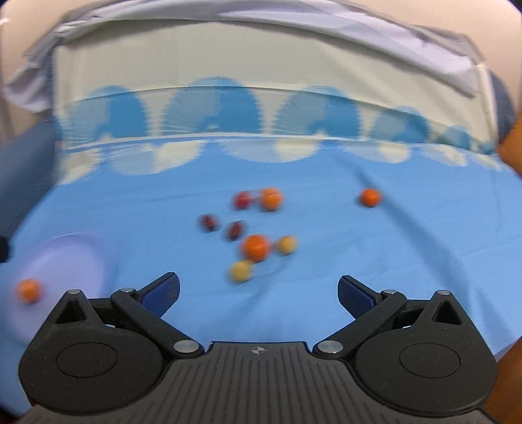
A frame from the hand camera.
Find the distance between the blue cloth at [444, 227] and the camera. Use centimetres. That's 36.0 centimetres.
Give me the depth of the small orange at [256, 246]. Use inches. The small orange at [256, 246] sits about 12.1 inches away.
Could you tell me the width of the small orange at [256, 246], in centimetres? Maybe 3.5 centimetres.
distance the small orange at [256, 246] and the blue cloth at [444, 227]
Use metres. About 0.354 metres apart.
